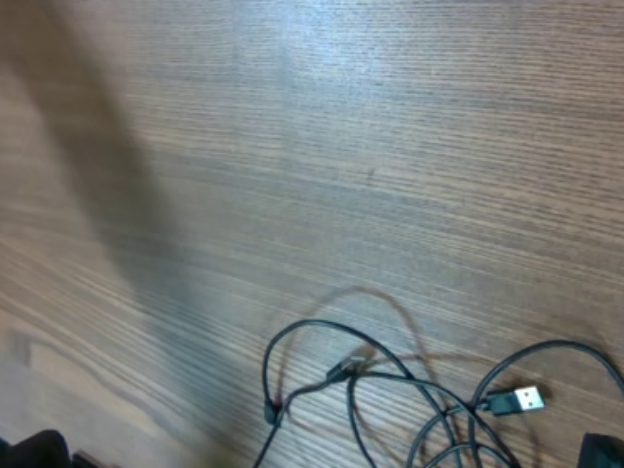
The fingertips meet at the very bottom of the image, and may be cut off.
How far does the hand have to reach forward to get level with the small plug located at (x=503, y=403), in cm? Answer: 16.5
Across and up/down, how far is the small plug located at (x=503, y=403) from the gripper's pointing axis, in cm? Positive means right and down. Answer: [+9.4, +12.1]
